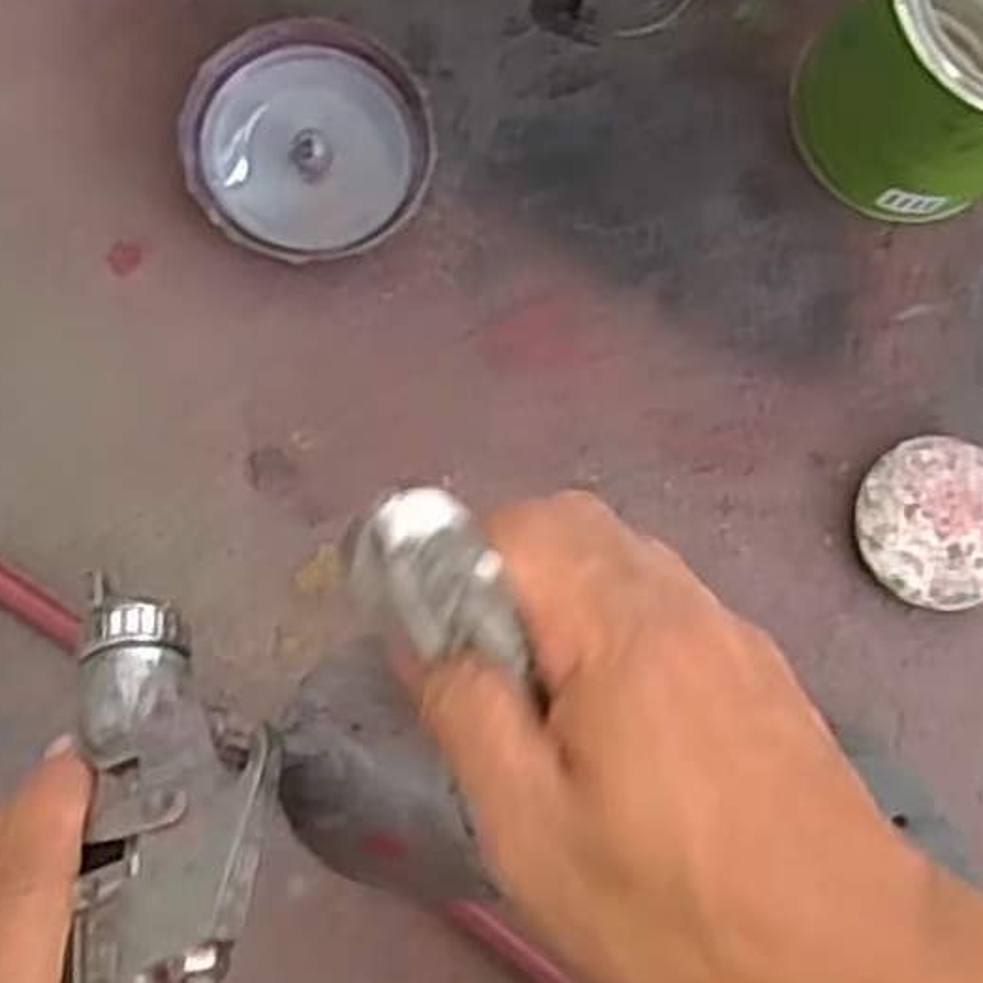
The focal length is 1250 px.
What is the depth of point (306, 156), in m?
0.537
